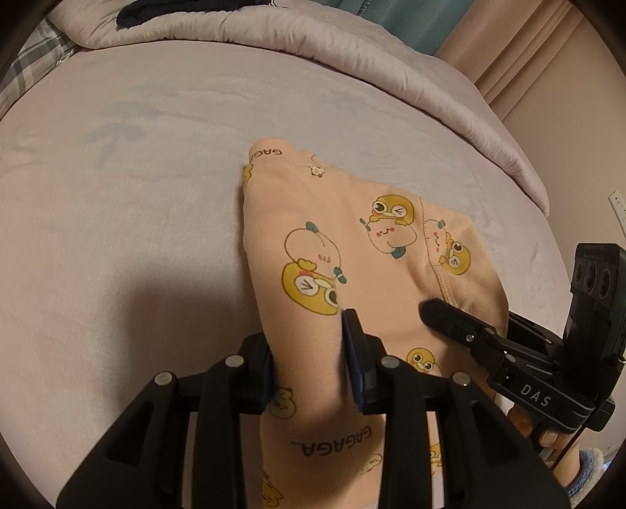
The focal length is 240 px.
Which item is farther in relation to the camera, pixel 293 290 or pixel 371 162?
pixel 371 162

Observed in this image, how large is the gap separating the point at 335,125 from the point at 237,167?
0.139 m

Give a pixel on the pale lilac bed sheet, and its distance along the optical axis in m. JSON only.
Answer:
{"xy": [117, 219], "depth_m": 0.111}

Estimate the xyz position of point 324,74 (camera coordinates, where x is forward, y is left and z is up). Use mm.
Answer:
(313, -17, 296)

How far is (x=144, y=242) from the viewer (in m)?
0.114

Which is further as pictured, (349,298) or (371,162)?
(371,162)

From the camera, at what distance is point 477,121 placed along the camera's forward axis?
1.302 ft

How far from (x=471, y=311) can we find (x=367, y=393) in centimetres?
10.5

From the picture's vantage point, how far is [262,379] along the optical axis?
7.1 cm

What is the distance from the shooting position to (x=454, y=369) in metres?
0.121

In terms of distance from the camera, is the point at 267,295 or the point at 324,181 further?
the point at 324,181

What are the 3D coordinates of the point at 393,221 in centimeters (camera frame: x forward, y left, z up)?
(15.5, -5.3, 2.2)

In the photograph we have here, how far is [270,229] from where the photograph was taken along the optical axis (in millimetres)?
106

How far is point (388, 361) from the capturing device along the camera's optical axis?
75 mm

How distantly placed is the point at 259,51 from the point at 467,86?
1.037 metres

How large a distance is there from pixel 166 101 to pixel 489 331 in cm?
32.5

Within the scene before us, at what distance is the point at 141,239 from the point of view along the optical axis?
11.4 cm

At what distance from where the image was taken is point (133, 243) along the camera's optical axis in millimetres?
111
